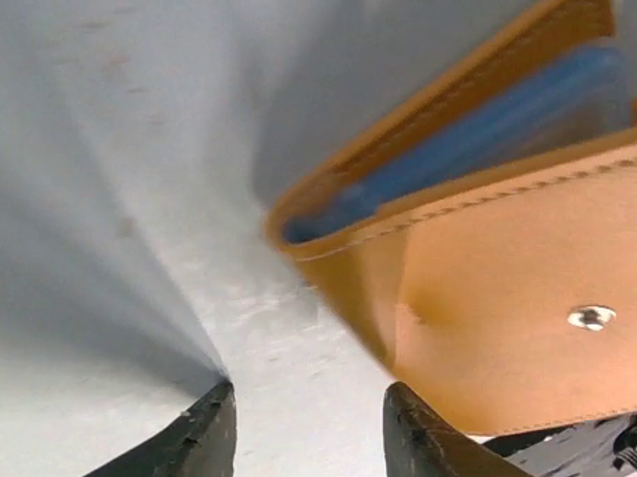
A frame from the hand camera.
### What's the left-right separation from the fingertips to the tiny metal snap @ (590, 319)?
60 millimeters right.

### So is the card holder @ (525, 284) left of the fingers, or right of them?
Right.

